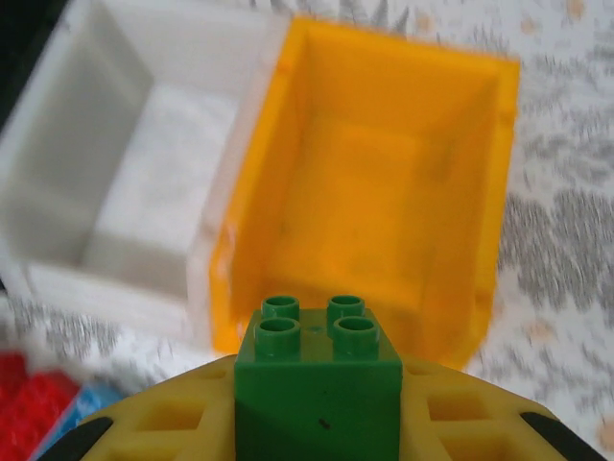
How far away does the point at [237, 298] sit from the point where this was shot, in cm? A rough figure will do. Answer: 18 centimetres
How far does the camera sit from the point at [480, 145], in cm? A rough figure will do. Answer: 19 centimetres
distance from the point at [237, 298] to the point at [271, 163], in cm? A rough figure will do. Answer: 7 centimetres
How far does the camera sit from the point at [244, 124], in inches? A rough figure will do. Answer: 7 inches
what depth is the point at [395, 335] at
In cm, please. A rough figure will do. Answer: 23 centimetres
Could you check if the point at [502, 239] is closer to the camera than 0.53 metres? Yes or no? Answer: Yes
